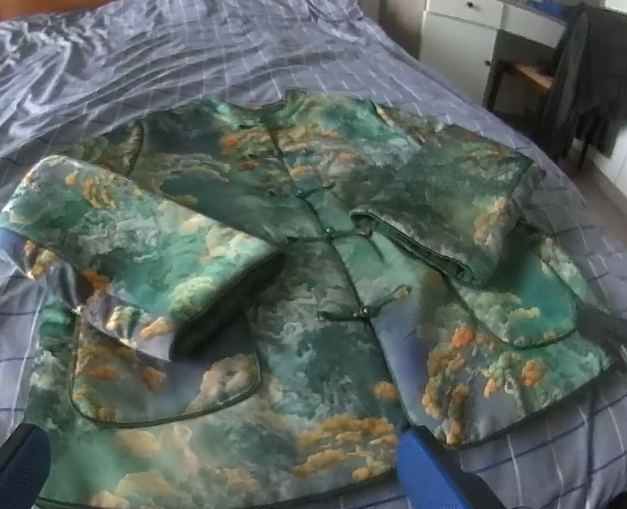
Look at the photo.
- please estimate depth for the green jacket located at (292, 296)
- 0.333 m
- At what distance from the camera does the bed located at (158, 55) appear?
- 0.981 m
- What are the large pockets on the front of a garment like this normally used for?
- They are normally used for carrying small items or keeping hands warm.
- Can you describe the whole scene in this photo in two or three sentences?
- A green patterned jacket with orange and cream cloud-like shapes is spread on a bed, with its sleeves folded over the front. The bed has a bluish-grey cover with a grid of lines, and white furniture and a dark chair stand in the background. Two blue and black gripper tips show at the bottom of the view.
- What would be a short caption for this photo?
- Patterned jacket laid out on a bed
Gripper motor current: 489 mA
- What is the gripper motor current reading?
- The gripper motor current is 489 mA.
